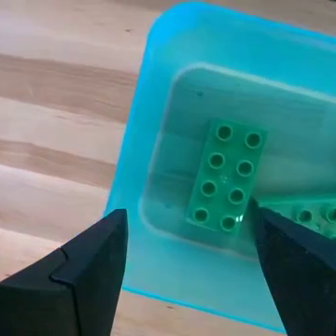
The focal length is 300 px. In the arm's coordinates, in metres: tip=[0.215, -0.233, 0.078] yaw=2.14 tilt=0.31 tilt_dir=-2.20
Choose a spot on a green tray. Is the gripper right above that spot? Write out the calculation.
Green tray: pixel (141, 186)
Spot straight below the gripper: (196, 193)
Error right in the image: about -0.036 m
Error up in the image: about 0.001 m
Image right, in the arm's axes = (cos(yaw), sin(yaw)) = (cos(2.14), sin(2.14)) = (-0.539, 0.842)
Image up, in the arm's axes = (-sin(yaw), cos(yaw)) = (-0.842, -0.539)
Move = error right * image right + error up * image up = -0.036 * (-0.539, 0.842) + 0.001 * (-0.842, -0.539) = (0.019, -0.031) m
New position = tip + move = (0.215, -0.233) + (0.019, -0.031) = (0.234, -0.264) m
Distance to move = sqrt(0.019^2 + (-0.031)^2) = 0.036 m
Lined up (within 0.02 m)? 0.036 >= 0.02, so no
